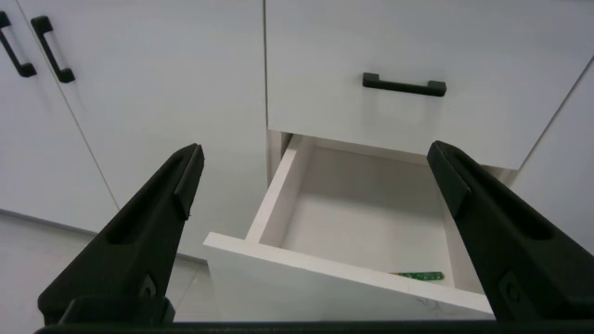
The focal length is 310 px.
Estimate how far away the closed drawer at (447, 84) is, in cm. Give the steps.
True size ≈ 37.0 cm
Opposite edges: (268, 84), (572, 84)
Size in pixels = 572 - 268 = 304 px
Distance = focal length × true size / size in pixels = 310 × 37.0 / 304 = 37.7 cm
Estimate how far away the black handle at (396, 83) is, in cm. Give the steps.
True size ≈ 10.2 cm
Opposite edges: (362, 79), (446, 90)
Size in pixels = √((446 - 362)² + (90 - 79)²) = 85 px
Distance = focal length × true size / size in pixels = 310 × 10.2 / 85 = 37.2 cm
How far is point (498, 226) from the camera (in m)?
0.09
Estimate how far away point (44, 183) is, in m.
0.72
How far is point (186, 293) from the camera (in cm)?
80.0
